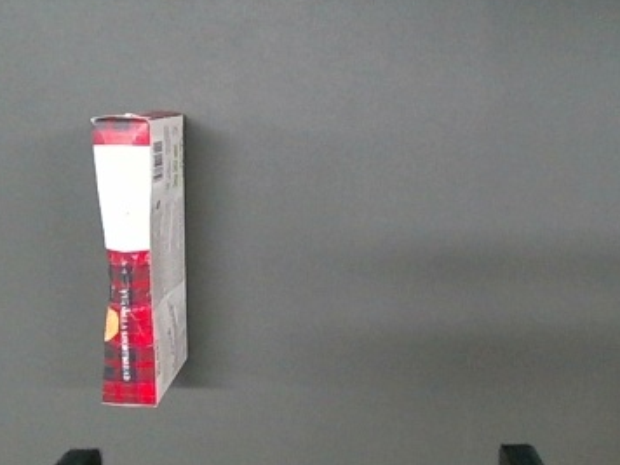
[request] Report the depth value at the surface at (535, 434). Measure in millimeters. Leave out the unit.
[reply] 581
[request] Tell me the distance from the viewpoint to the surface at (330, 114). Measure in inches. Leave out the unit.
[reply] 20.5
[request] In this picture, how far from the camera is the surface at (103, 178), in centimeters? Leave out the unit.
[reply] 44.8
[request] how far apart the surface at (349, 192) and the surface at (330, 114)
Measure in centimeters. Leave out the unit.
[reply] 6.3
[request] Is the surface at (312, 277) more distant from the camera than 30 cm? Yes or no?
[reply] Yes
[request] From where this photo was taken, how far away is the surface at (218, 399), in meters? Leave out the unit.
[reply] 0.569
